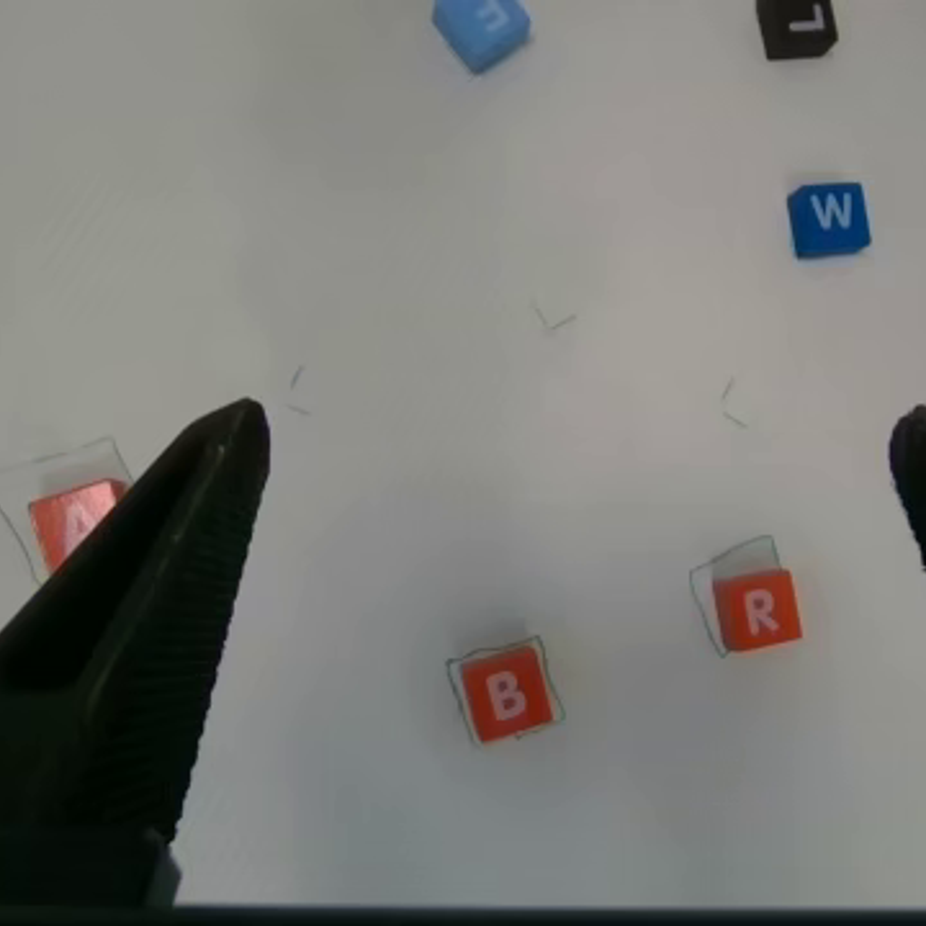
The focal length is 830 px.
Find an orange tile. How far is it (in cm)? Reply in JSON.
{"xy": [757, 603], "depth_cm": 34.4}
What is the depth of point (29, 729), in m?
0.070
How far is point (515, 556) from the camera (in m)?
0.342
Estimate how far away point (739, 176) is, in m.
0.377
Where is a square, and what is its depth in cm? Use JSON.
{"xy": [829, 204], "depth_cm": 36.6}
